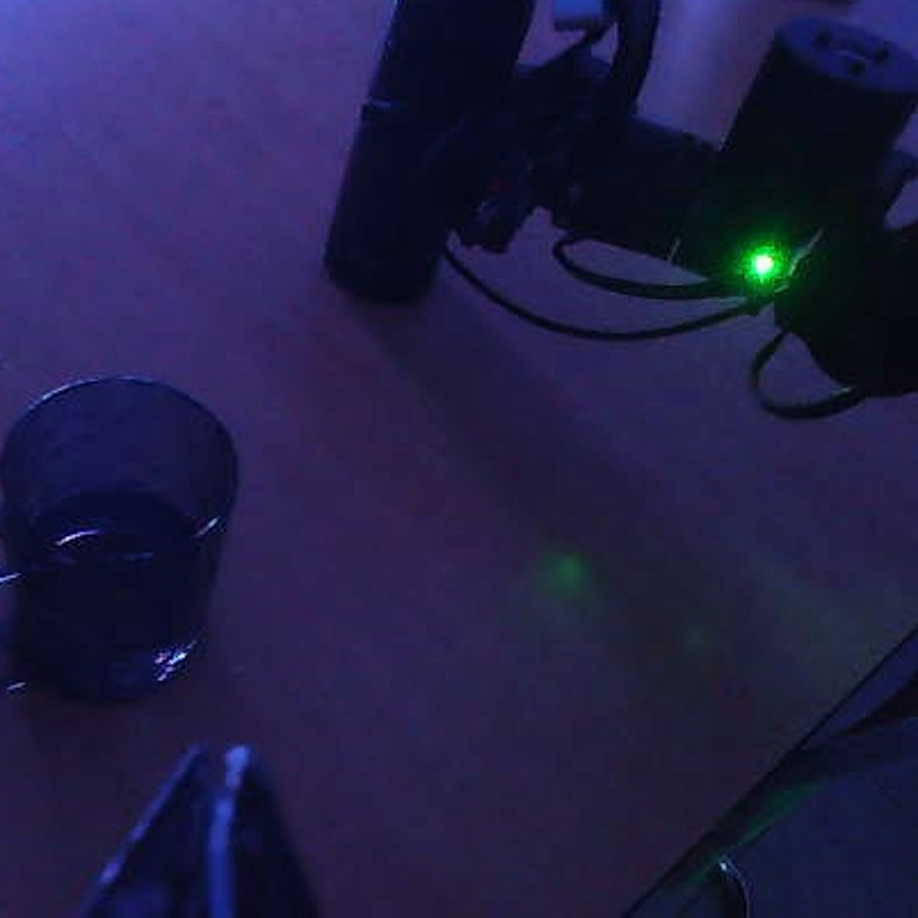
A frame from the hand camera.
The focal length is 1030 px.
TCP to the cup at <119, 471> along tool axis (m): 0.248
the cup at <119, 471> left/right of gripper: left
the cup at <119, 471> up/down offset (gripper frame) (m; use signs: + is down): 0.136
